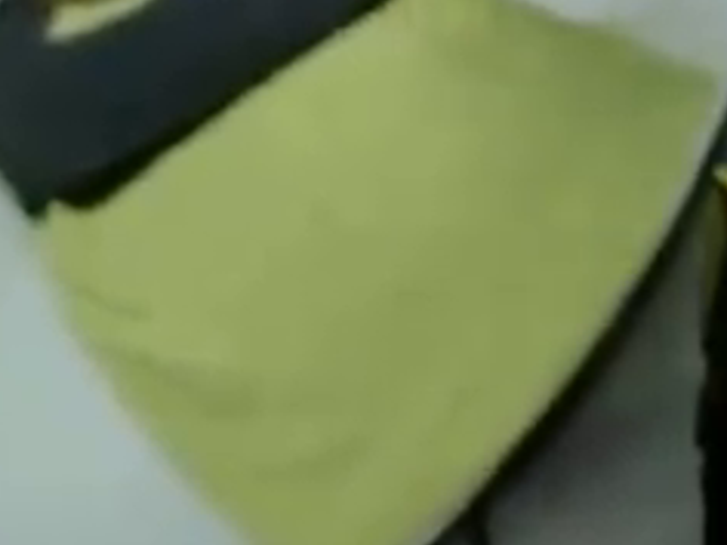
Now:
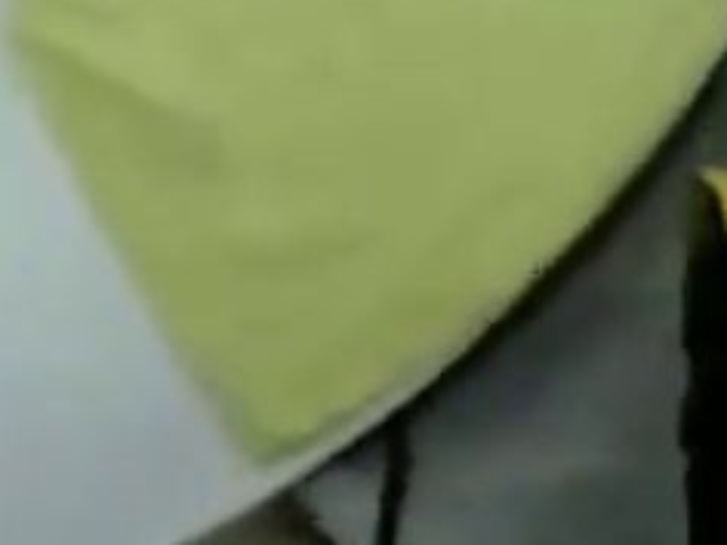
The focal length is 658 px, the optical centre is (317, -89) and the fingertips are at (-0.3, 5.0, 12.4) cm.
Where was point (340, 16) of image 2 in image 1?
[331, 267]
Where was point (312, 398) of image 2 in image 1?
out of view
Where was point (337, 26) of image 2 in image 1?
[330, 275]
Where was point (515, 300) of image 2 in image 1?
[523, 439]
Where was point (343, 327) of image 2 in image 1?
[375, 497]
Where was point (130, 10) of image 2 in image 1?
[161, 302]
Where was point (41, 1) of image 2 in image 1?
[92, 310]
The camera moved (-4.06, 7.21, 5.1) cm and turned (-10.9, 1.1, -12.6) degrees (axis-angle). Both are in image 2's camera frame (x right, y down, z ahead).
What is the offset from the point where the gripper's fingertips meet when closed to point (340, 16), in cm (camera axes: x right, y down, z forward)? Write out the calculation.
Same point in image 1: (331, 267)
Lens distortion: too large to triangulate
Estimated depth ≈ 25.9 cm
Right of the camera = (x - centre x) * depth / focal length = (340 - 317) * 25.9 / 658 = 0.9 cm
Down from the camera = (y - centre y) * depth / focal length = (16 - (-89)) * 25.9 / 658 = 4.1 cm
From the fingertips = (right, down, depth) - fingertips = (0.9, 4.1, 25.9) - (-0.3, 5.0, 12.4) = (1.2, -0.9, 13.5) cm
If I closed now, would that point be between the fingertips? no
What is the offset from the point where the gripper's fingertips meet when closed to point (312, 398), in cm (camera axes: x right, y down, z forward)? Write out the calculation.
Same point in image 1: out of view, so can't triangulate
Estimated depth ≈ 15.4 cm
Right of the camera ≈ -0.1 cm
Down from the camera ≈ 14.3 cm
From the fingertips = (right, down, depth) - fingertips = (-0.1, 14.3, 15.4) - (-0.3, 5.0, 12.4) = (0.2, 9.3, 3.0) cm
If I closed now, would that point be between the fingertips? no
